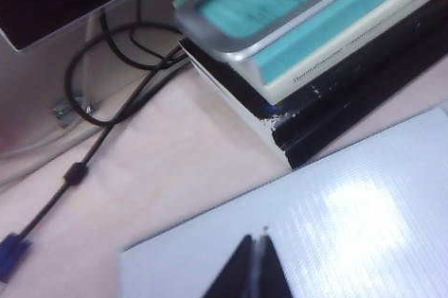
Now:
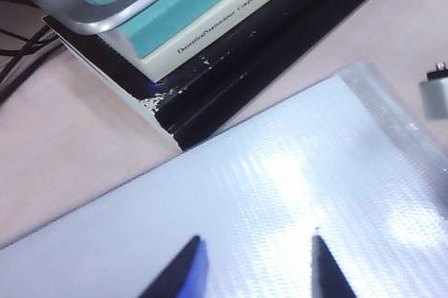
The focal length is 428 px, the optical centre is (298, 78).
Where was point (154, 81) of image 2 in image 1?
[272, 104]
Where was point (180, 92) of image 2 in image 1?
[293, 115]
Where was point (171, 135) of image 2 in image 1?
[283, 152]
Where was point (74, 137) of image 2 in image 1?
[199, 144]
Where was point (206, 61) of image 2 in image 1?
[316, 89]
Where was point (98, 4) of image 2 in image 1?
[233, 36]
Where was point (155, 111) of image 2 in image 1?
[273, 130]
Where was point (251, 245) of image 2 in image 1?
[350, 257]
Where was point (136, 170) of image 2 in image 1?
[251, 179]
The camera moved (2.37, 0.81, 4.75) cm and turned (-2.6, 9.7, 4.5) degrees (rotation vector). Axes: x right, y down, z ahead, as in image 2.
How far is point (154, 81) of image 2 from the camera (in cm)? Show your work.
In image 1: (272, 104)
Lens distortion: small
Without the rotation = (272, 104) rotated by (2.6, -9.7, -4.5) degrees = (199, 90)
Shift in x = 199 - 154 = 45 px
Pixels from centre = 199 - 298 = -99 px
Depth = (focal length * move right - pixels from centre * move ahead) / shift = (428 * 2.37 - (-99) * 4.75) / 45 = (1014.36 - (-470.25)) / 45 = 1484.61 / 45 = 33.0 cm
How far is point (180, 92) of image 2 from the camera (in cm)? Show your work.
In image 1: (293, 115)
Lens distortion: small
Without the rotation = (293, 115) rotated by (2.6, -9.7, -4.5) degrees = (222, 99)
Shift in x = 222 - 180 = 42 px
Pixels from centre = 222 - 298 = -76 px
Depth = (focal length * move right - pixels from centre * move ahead) / shift = (428 * 2.37 - (-76) * 4.75) / 42 = (1014.36 - (-361)) / 42 = 1375.36 / 42 = 32.7 cm
